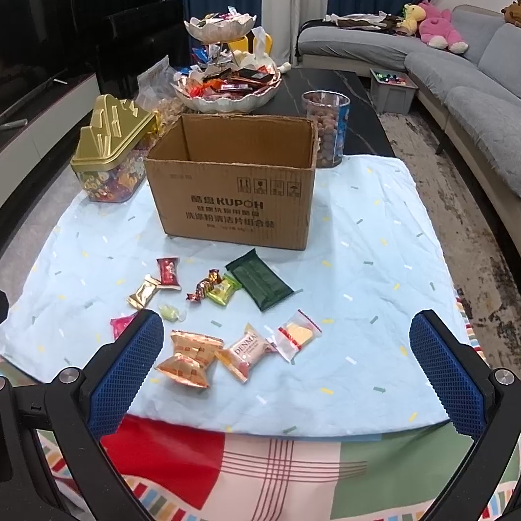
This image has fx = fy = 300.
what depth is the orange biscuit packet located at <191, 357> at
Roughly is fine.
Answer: about 30 centimeters
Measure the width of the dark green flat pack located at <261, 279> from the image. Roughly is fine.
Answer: about 5 centimeters
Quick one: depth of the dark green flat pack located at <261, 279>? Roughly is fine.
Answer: about 41 centimeters
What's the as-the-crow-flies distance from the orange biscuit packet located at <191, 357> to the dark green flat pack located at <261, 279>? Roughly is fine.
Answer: about 15 centimeters
